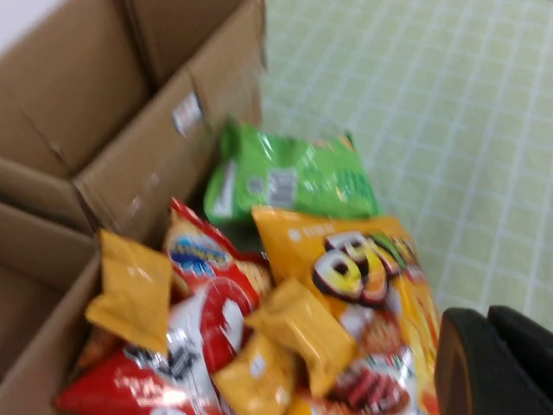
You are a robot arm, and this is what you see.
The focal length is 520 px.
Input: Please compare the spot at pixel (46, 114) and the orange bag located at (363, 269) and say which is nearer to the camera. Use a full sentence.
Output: In the comparison between the spot at pixel (46, 114) and the orange bag located at (363, 269), the closer to the camera is the orange bag located at (363, 269).
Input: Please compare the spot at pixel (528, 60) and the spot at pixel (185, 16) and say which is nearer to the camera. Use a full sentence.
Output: In the comparison between the spot at pixel (528, 60) and the spot at pixel (185, 16), the closer to the camera is the spot at pixel (185, 16).
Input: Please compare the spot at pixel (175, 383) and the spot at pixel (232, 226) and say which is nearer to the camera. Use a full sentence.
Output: In the comparison between the spot at pixel (175, 383) and the spot at pixel (232, 226), the closer to the camera is the spot at pixel (175, 383).
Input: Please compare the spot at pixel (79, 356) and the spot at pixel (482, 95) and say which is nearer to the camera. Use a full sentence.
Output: In the comparison between the spot at pixel (79, 356) and the spot at pixel (482, 95), the closer to the camera is the spot at pixel (79, 356).
